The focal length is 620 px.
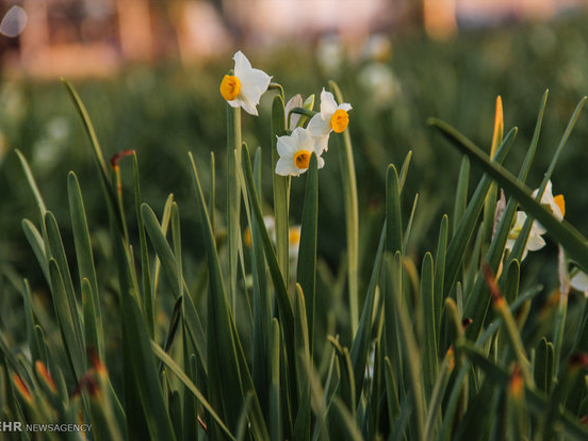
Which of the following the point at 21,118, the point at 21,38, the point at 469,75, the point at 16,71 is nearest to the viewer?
the point at 21,118

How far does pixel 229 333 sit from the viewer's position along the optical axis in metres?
0.56

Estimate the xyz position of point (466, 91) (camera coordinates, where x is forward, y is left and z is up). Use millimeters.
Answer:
(2283, -632, 475)

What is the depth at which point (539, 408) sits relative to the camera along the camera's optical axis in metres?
0.42

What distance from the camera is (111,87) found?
4.29 m

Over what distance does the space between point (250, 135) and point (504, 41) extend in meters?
2.78

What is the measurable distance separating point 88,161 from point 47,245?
177 cm

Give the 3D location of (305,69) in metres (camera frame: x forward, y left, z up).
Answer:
(3.53, -0.06, 0.85)

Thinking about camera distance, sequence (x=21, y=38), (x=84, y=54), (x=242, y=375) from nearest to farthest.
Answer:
(x=242, y=375) → (x=21, y=38) → (x=84, y=54)

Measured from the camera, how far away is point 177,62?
18.0ft

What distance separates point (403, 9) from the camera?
913 centimetres

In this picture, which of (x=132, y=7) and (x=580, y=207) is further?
(x=132, y=7)

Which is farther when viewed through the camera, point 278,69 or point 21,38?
point 21,38

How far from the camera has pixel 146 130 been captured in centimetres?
255

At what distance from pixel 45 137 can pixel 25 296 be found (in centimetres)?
187

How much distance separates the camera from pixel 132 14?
482 inches

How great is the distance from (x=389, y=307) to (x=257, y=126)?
181 centimetres

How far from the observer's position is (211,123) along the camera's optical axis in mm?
2550

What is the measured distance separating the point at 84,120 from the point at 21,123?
207 centimetres

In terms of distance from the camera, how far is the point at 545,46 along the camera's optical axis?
11.7 feet

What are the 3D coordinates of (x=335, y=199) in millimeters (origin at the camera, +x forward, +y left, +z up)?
(1784, -117, 59)

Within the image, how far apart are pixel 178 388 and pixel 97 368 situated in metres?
0.21

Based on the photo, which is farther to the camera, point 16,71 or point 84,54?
point 84,54
